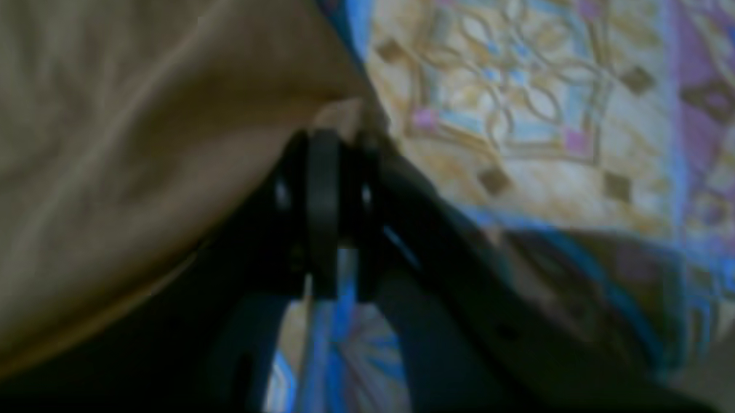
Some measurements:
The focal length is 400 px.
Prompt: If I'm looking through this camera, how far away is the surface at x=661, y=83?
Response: 13 cm

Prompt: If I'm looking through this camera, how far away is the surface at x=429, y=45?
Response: 14 cm

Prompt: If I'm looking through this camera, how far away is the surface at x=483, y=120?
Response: 13 cm

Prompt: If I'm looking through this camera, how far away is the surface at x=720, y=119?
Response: 13 cm

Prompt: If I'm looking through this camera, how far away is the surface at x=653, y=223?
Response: 12 cm

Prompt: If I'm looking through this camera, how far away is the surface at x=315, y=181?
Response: 9 cm

